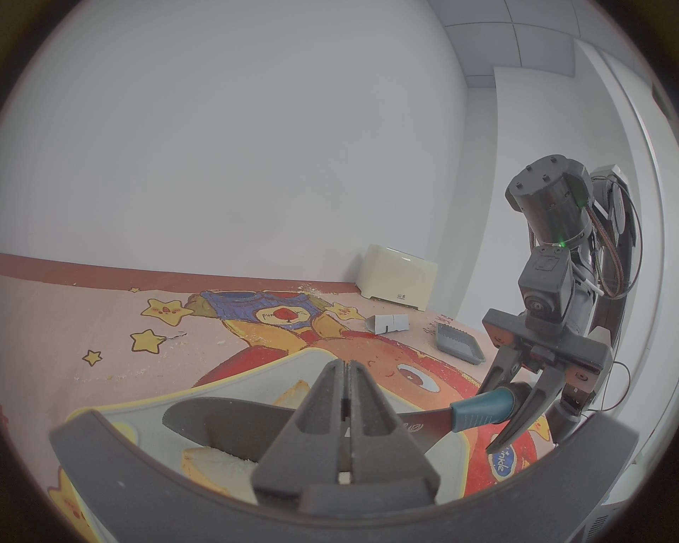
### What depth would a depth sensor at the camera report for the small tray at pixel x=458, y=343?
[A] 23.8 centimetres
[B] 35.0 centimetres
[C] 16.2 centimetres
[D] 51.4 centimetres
B

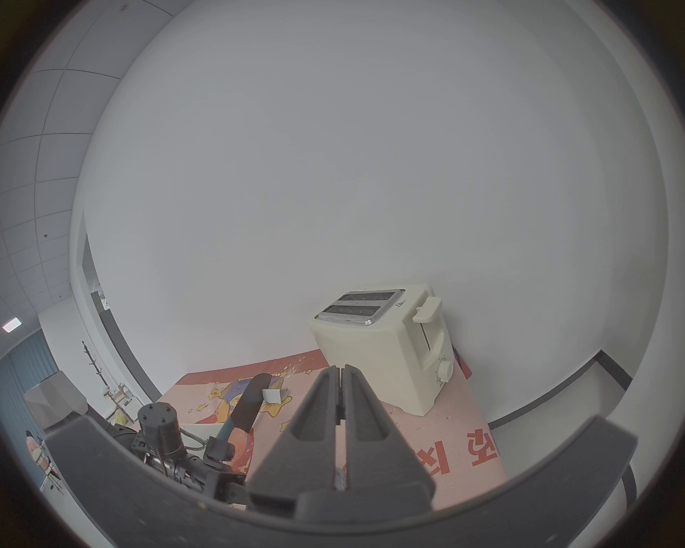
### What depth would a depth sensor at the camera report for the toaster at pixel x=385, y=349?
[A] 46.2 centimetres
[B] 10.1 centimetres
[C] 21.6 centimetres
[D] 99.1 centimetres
C

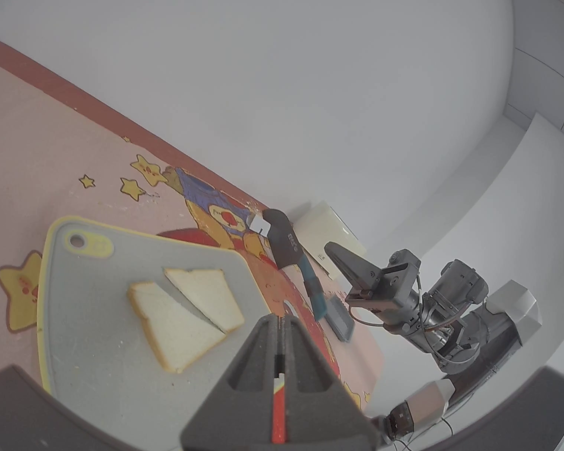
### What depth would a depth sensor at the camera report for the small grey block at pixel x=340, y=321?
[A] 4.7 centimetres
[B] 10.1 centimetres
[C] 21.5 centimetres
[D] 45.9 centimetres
D

